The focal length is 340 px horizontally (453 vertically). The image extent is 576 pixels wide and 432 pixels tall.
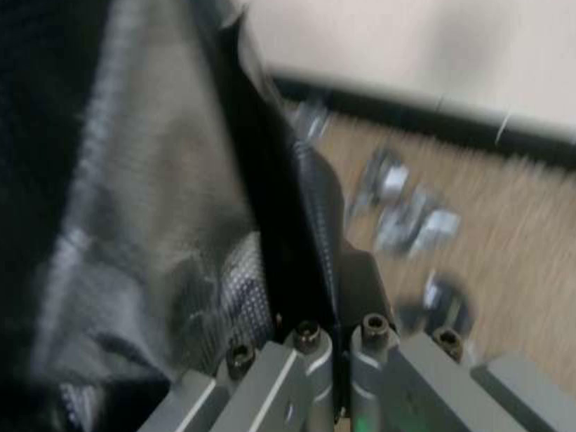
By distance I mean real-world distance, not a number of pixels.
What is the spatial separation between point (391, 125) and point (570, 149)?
21.5 cm

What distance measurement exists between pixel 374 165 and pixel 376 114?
60mm

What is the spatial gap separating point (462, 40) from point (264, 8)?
0.844ft

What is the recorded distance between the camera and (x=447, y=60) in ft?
1.29

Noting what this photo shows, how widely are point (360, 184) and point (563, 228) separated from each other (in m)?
0.24

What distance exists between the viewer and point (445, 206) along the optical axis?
0.42 metres

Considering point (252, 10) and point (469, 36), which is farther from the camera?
point (252, 10)

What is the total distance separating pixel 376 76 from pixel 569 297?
29.6 centimetres

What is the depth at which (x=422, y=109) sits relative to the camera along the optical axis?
450mm

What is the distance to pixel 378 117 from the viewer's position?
488 millimetres

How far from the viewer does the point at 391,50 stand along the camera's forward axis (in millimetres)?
420

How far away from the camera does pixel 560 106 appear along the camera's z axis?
1.196 ft

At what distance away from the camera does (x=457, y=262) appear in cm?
39.5

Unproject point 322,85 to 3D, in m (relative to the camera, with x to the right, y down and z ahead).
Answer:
(0.051, -0.147, 0.507)

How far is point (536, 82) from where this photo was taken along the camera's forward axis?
361mm

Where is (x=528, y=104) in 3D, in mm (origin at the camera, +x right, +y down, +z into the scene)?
(278, -97, 378)

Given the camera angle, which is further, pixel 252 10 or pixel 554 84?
pixel 252 10

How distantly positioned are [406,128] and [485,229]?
0.15 meters

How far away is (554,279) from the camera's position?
1.188 ft

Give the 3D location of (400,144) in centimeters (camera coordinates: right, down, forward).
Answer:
(15.9, -7.6, 47.1)
